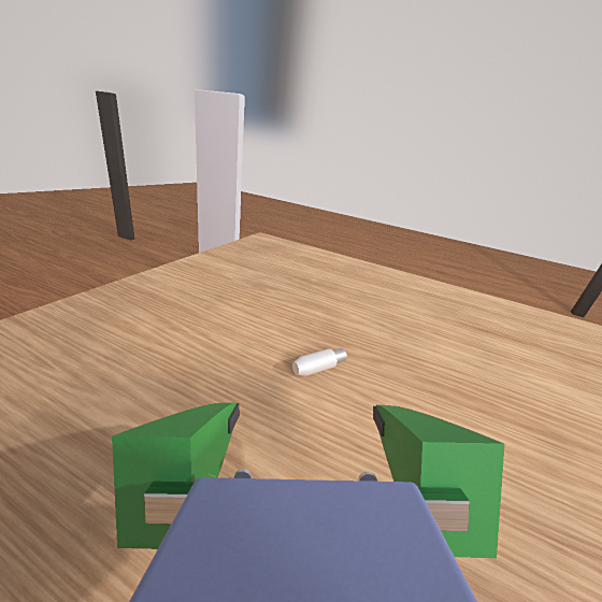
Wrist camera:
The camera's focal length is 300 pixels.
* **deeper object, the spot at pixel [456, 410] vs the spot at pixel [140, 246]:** The spot at pixel [140, 246].
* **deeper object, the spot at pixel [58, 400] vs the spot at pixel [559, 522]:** The spot at pixel [58, 400].
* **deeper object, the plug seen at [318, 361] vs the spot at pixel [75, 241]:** The spot at pixel [75, 241].
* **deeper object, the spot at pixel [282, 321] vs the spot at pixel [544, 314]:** The spot at pixel [544, 314].
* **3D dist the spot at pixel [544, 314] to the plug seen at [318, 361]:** 368mm.
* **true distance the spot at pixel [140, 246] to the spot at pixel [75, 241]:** 466mm.
